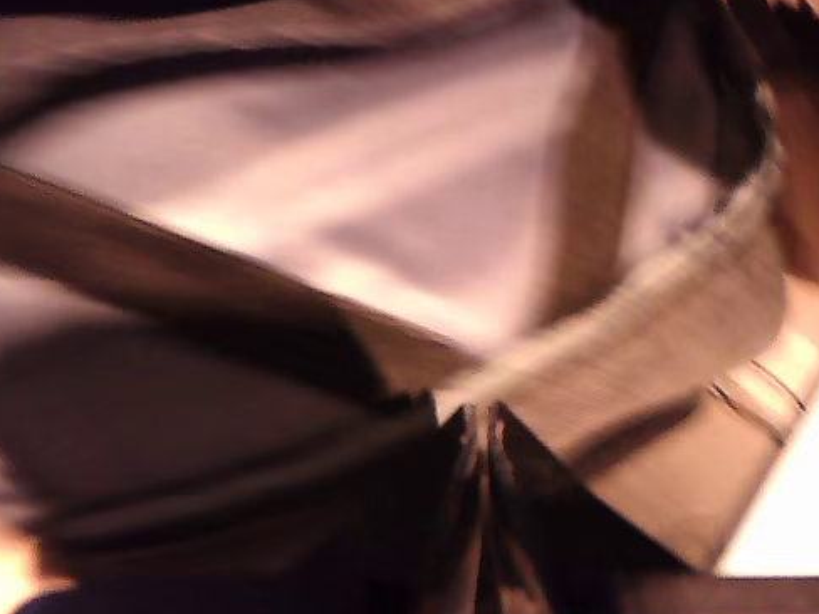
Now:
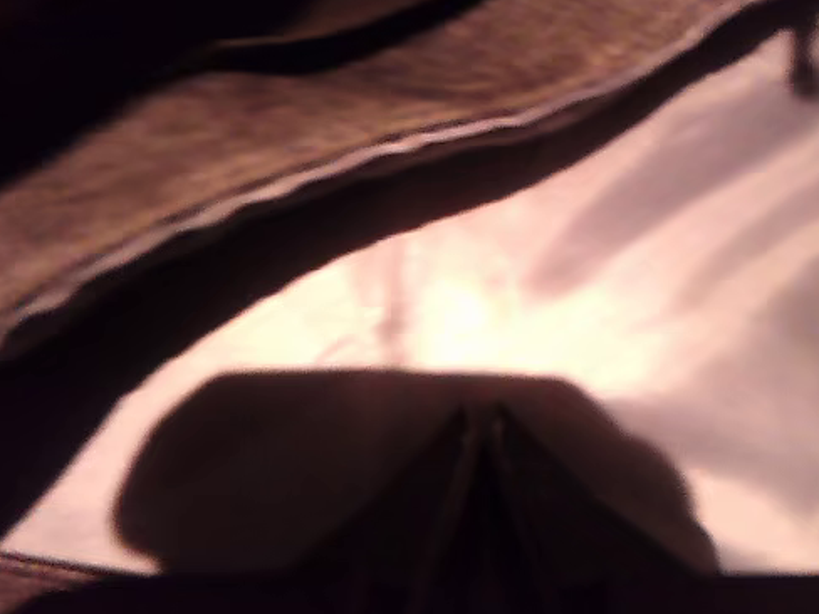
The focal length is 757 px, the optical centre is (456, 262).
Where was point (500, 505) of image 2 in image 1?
on the gripper
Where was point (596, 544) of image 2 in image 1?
on the gripper
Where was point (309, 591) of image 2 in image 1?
on the gripper
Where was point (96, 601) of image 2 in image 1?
on the gripper
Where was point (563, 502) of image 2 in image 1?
on the gripper
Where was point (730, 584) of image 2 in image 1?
on the gripper
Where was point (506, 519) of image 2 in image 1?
on the gripper
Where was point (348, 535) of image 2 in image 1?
on the gripper
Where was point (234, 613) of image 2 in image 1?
on the gripper
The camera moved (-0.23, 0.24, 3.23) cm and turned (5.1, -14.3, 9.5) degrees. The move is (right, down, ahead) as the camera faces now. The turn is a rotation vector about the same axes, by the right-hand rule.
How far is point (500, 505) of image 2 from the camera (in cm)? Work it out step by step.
Match in image 1: it moves with the camera, so can't triangulate
Depth ~ 10.8 cm
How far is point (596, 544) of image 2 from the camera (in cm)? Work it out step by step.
Match in image 1: it moves with the camera, so can't triangulate
Depth ~ 8.4 cm
